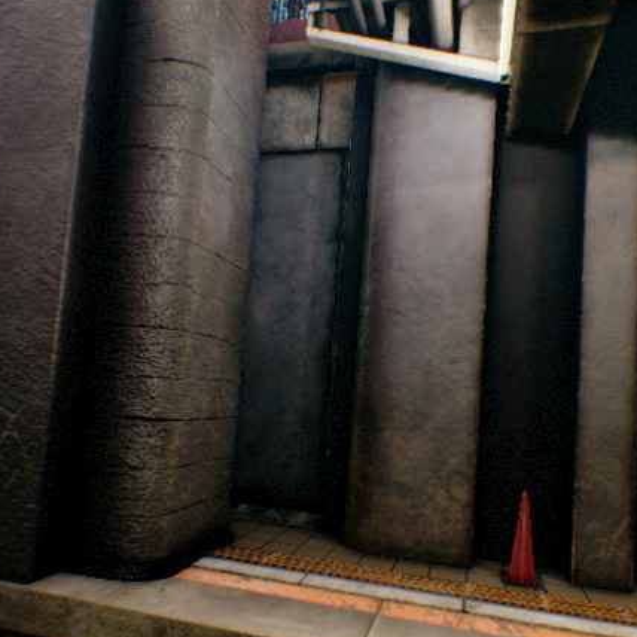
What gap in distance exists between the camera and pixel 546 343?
4.88m

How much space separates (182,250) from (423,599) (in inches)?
142

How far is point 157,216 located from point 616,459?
475cm

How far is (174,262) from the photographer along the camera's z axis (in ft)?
14.3

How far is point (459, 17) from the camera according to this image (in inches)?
197

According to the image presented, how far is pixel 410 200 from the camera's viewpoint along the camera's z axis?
5249 mm

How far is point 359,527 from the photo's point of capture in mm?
4822

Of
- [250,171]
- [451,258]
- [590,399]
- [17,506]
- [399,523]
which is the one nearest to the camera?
[17,506]

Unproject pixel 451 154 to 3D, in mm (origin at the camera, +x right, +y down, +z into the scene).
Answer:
(1447, -1739, 5193)

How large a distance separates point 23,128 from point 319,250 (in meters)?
3.28

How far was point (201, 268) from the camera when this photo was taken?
15.0 ft

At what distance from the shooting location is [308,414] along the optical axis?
6080mm

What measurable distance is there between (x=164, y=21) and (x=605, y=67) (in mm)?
4273

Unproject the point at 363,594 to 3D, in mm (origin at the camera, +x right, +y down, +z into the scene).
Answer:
(380, 2288, 3717)

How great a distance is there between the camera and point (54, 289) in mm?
4115

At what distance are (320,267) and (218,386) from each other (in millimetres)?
2299

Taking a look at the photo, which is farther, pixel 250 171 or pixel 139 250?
pixel 250 171

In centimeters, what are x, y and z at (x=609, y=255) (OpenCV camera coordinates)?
(285, -61, 451)

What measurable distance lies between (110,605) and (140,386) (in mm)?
1683

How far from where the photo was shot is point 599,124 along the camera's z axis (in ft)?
15.6

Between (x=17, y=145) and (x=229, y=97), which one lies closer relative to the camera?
(x=17, y=145)

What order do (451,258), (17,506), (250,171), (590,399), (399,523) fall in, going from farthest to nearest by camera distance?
(250,171) > (451,258) > (399,523) > (590,399) > (17,506)
